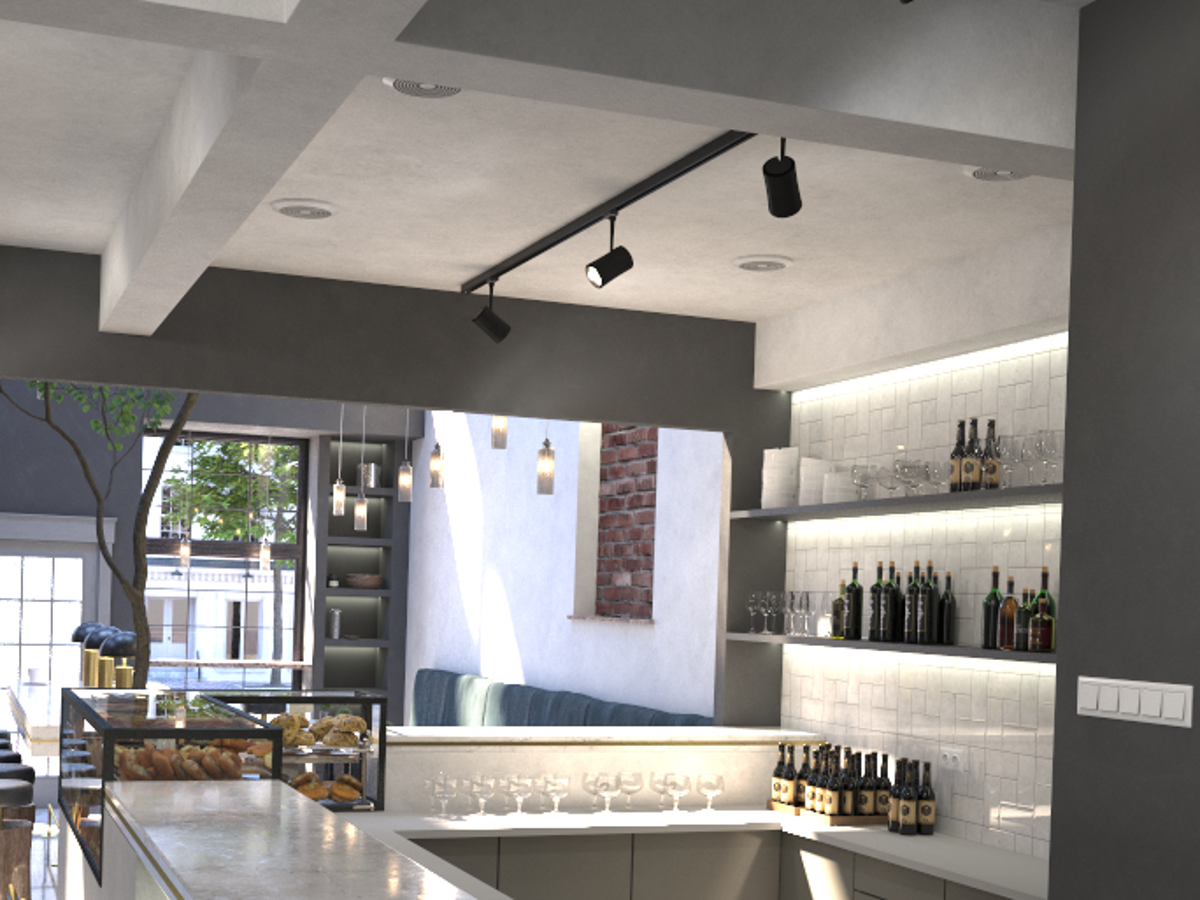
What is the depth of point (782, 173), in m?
3.962
